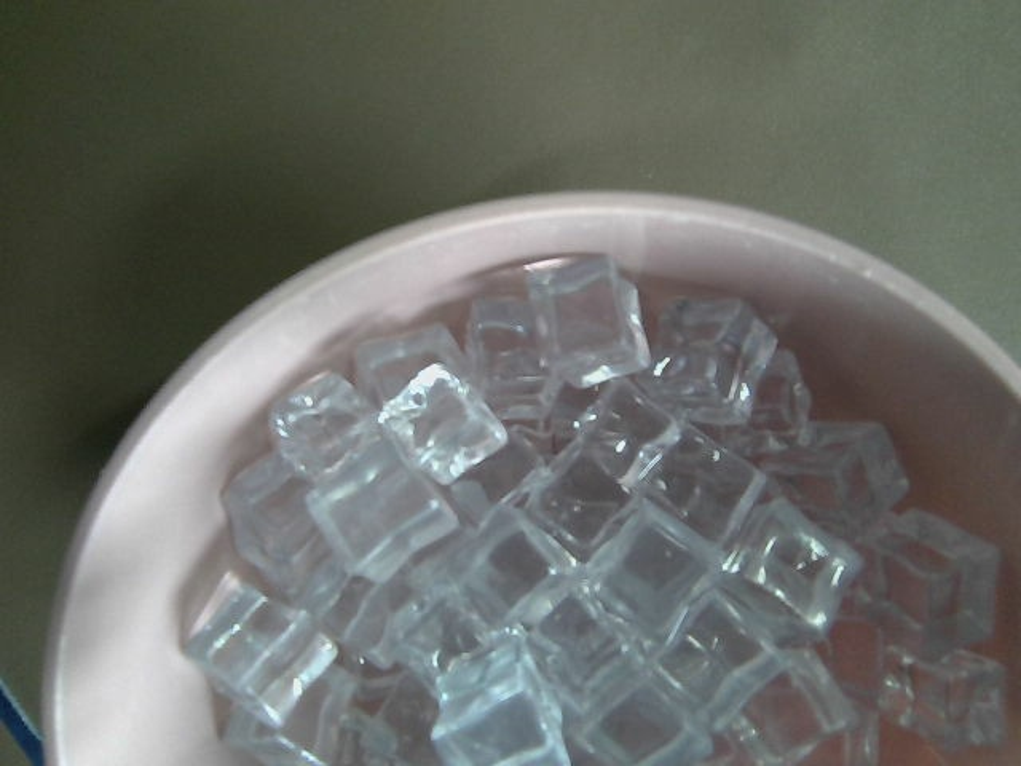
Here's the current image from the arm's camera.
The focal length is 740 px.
Prompt: After exchanging the two side halves of this picture, would the left half contain the part of the pink bowl at [887, 355]?
A. no B. yes
Response: B

Prompt: If air were blown at the pink bowl at [887, 355] from the outside inward toward the photo's middle, which way would the pink bowl at [887, 355] be pushed, left or right?
A. right B. left
Response: B

